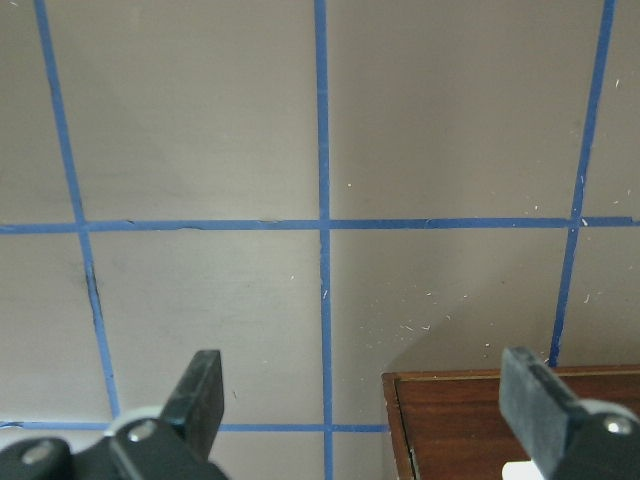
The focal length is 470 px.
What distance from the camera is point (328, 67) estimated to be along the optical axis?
407 mm

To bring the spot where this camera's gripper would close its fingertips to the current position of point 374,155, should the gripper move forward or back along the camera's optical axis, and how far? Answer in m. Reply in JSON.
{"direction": "forward", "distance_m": 0.271}

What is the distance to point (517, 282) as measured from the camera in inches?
18.26

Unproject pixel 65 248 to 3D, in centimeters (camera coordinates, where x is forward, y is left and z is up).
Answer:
(46.5, 26.2, -1.0)

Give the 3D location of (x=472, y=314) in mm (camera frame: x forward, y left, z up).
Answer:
(475, -147, -77)

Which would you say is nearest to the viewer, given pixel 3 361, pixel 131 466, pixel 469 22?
pixel 131 466

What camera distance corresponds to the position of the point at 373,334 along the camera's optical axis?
48.5cm

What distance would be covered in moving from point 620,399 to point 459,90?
335 mm

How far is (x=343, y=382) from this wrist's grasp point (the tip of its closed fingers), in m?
0.363

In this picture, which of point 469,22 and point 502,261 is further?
point 502,261

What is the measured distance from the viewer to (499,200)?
0.439 meters

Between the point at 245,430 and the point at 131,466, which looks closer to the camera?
the point at 131,466

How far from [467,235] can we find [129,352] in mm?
371

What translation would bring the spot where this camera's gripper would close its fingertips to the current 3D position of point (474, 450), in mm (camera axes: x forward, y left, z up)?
(225, -109, -136)

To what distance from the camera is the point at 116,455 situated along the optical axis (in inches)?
3.58

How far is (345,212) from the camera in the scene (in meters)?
0.447

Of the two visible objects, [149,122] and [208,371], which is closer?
[208,371]

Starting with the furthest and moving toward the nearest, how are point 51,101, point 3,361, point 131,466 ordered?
point 3,361 > point 51,101 > point 131,466

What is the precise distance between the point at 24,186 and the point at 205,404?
42.4 cm

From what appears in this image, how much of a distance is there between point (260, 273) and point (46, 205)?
21.7cm

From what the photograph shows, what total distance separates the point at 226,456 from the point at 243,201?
0.995 feet

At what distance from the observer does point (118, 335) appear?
493 mm

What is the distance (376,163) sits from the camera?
1.417 ft

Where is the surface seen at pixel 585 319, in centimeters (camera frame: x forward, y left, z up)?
(47.4, -26.2, -8.2)

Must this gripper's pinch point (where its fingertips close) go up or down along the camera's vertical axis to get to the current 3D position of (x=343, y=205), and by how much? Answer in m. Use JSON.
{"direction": "up", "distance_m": 0.070}

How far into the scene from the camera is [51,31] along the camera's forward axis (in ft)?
1.325

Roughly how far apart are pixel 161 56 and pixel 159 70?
0.012 metres
